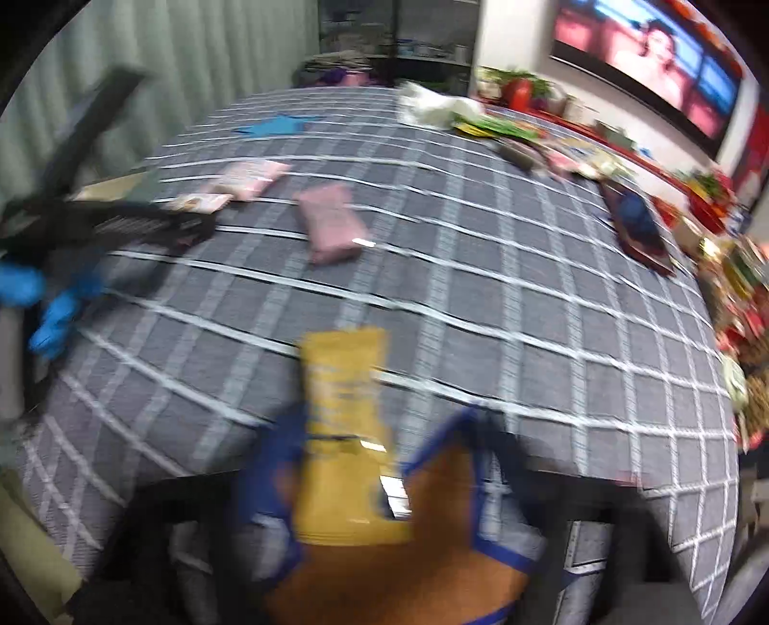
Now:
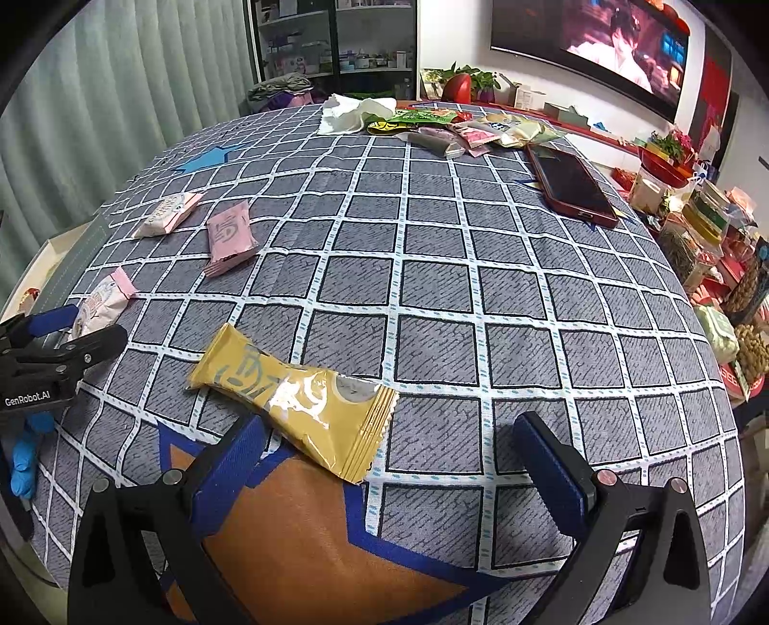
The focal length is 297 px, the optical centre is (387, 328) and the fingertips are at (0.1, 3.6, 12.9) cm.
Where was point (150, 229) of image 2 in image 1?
[226, 192]
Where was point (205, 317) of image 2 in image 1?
[317, 310]
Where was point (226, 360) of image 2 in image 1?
[367, 367]
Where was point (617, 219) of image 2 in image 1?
[675, 271]
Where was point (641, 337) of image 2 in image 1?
[683, 386]
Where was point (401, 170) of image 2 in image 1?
[493, 182]
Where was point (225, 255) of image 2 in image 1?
[338, 242]
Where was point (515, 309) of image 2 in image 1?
[602, 348]
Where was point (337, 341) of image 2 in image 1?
[466, 358]
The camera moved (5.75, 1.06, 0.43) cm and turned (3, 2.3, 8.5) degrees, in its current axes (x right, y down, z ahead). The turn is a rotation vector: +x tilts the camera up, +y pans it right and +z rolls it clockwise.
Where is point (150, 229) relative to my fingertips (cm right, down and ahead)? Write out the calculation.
Same point in image 1: (226, 192)
Lens distortion: too large to triangulate
Depth: about 19.2 cm
Right of the camera: about -21.2 cm
Down from the camera: about -8.9 cm
From the fingertips = (right, down, depth) - fingertips = (-21.2, -8.9, 19.2) - (0.1, 3.6, 12.9) = (-21.3, -12.5, 6.3) cm
Would the fingertips close on that exact spot? no
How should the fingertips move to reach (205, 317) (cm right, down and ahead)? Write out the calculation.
Same point in image 1: (317, 310)
Lens distortion: too large to triangulate
Depth: about 14.4 cm
Right of the camera: about -10.2 cm
Down from the camera: about -0.7 cm
From the fingertips = (right, down, depth) - fingertips = (-10.2, -0.7, 14.4) - (0.1, 3.6, 12.9) = (-10.3, -4.3, 1.5) cm
Would the fingertips close on that exact spot? no
